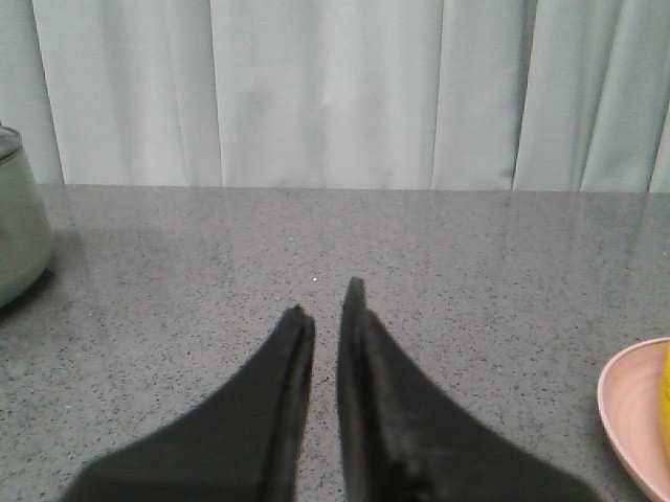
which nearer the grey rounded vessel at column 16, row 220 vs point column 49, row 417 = point column 49, row 417
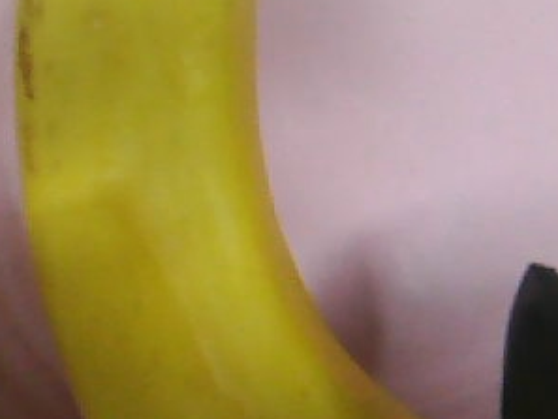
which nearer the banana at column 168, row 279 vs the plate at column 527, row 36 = banana
